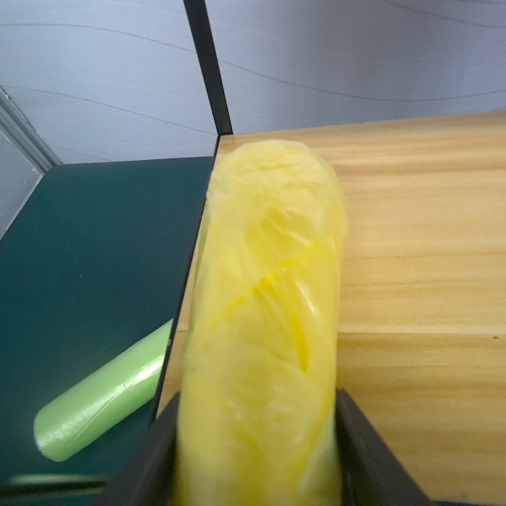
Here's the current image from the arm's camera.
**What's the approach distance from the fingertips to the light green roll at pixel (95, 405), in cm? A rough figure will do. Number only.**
11

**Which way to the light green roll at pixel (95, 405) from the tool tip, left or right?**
left

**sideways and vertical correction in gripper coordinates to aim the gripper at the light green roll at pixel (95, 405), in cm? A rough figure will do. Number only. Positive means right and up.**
-15, -15

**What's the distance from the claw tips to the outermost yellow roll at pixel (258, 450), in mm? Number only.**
32

